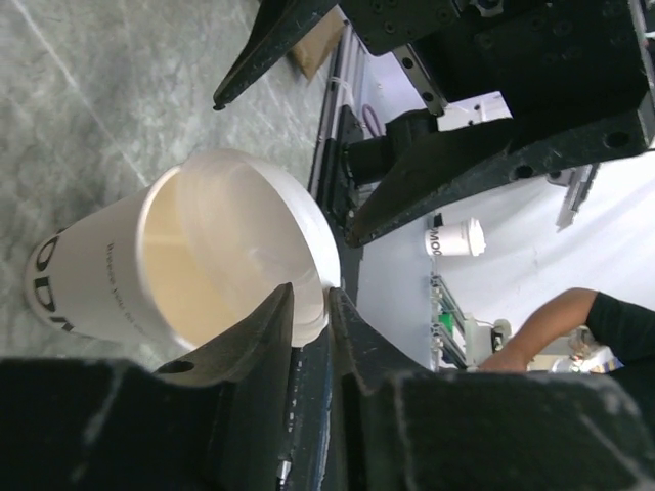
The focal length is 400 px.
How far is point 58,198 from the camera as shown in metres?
0.23

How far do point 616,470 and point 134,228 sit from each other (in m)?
0.15

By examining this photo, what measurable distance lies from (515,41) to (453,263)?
1641 millimetres

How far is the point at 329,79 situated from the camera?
59.9 centimetres

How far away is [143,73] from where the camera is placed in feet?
0.96

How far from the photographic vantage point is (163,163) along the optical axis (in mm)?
298

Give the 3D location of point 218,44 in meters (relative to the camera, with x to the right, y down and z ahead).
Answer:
(-0.101, -0.191, 0.373)

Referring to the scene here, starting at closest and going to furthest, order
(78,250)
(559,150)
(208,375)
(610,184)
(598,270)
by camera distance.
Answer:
(208,375) → (559,150) → (78,250) → (610,184) → (598,270)

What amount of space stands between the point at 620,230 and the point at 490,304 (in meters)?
0.67

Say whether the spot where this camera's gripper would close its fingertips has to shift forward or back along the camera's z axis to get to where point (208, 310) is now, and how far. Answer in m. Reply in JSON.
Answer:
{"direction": "forward", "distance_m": 0.025}

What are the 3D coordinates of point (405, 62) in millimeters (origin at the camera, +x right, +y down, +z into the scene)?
(38, -89, 191)

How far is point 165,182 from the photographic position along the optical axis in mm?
158

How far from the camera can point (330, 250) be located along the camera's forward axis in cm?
14.5

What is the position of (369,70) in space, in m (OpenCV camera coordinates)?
(0.083, -0.338, 0.758)

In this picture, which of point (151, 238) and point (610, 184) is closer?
point (151, 238)

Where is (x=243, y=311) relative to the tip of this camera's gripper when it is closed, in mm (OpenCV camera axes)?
(-31, 10, 27)

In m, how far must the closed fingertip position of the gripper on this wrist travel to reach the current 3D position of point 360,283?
0.43

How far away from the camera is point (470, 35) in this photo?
0.17 meters

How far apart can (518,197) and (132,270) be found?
4.158ft

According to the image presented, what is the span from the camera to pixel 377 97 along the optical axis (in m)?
0.77

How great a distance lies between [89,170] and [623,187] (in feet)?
4.73

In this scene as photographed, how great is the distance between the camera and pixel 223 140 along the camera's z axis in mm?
361

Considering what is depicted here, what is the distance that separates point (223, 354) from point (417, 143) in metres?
0.16

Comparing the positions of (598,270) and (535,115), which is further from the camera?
(598,270)

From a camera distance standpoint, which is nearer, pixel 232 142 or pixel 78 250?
pixel 78 250

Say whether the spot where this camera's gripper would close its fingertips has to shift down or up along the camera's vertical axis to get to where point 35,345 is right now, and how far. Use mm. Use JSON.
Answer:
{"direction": "down", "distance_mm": 33}

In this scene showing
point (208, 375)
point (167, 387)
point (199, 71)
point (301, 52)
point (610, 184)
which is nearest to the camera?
point (167, 387)
